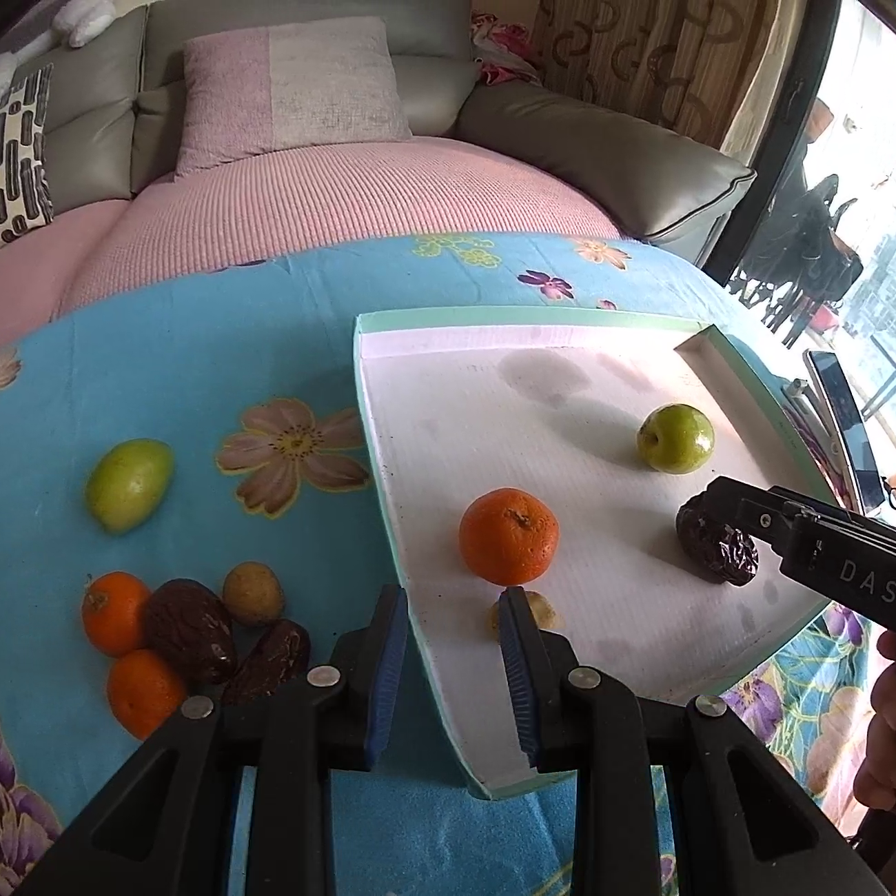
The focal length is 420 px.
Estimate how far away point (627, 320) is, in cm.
26.8
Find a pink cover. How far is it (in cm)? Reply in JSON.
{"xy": [293, 200], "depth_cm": 36.2}
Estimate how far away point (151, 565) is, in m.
0.15
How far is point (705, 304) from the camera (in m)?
0.37
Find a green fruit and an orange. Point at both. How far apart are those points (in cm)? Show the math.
Green fruit: pixel (125, 489), depth ≈ 14.6 cm
Orange: pixel (508, 530), depth ≈ 15.3 cm
Difference across the image ≈ 16.5 cm
Depth difference = 15.3 - 14.6 = 0.7 cm
Straight-line distance = √(difference across the image² + depth difference²) = √(16.5² + 0.7²) = 16.5 cm
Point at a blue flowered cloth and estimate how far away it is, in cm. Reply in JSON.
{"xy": [232, 365], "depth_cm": 22.3}
